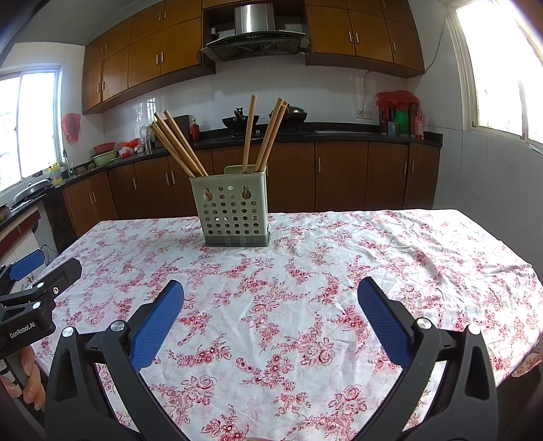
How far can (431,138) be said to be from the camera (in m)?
1.372

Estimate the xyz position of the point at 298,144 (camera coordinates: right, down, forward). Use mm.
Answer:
(195, -536, 1411)

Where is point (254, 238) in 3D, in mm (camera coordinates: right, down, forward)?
(-31, 35, 393)

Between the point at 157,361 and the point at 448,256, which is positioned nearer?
the point at 157,361

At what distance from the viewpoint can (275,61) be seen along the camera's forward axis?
1598 mm

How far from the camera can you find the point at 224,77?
167.8 cm

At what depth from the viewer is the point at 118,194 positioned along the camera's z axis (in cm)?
163.2

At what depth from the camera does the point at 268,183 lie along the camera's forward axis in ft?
5.064

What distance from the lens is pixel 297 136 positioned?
1.388 meters

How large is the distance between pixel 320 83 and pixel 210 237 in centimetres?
195.2

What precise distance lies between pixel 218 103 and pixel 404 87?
198.3 centimetres

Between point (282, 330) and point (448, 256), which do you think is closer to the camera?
point (282, 330)

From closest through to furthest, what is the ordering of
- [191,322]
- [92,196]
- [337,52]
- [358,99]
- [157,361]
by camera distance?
[157,361] < [191,322] < [337,52] < [92,196] < [358,99]

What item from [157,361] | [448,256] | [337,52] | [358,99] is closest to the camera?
[157,361]

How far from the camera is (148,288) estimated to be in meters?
0.288

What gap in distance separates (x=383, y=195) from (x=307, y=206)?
64.8 cm

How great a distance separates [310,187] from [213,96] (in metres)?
1.332

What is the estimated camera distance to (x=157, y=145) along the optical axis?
1896mm

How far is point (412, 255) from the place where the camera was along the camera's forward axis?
323 mm

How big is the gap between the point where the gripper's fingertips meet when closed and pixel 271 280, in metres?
0.185

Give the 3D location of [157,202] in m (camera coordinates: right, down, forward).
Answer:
(-0.989, -0.158, 1.640)

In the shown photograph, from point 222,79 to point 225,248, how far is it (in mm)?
1978

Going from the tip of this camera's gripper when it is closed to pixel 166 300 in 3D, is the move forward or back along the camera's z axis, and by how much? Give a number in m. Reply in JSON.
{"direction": "back", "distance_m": 0.040}

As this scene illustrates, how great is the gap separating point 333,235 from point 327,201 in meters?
1.218

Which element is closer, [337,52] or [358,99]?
[337,52]

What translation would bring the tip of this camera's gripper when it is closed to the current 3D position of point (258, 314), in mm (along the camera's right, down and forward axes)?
(-18, 83, 119)

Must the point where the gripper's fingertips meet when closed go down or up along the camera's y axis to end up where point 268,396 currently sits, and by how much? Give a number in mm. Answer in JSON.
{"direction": "down", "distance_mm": 131}
